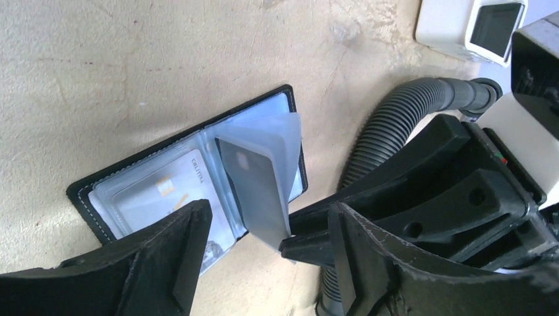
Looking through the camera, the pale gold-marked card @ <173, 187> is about 16.8 cm away.
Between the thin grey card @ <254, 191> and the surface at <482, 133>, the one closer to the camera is the surface at <482, 133>.
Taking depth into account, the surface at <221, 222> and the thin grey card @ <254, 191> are 4.3 cm apart.
